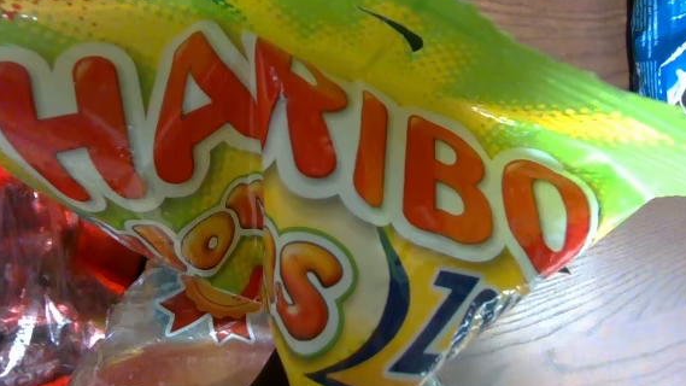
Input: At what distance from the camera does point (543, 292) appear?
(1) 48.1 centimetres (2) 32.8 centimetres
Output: (2) 32.8 centimetres
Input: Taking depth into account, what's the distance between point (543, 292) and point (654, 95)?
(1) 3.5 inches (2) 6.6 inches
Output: (2) 6.6 inches
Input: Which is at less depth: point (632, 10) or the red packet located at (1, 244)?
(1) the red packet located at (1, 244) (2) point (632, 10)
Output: (1) the red packet located at (1, 244)
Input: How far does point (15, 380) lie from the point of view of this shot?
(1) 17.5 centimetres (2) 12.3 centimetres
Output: (2) 12.3 centimetres
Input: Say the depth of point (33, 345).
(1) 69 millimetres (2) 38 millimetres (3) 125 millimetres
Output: (3) 125 millimetres
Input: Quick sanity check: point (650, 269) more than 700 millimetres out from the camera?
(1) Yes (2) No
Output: (2) No
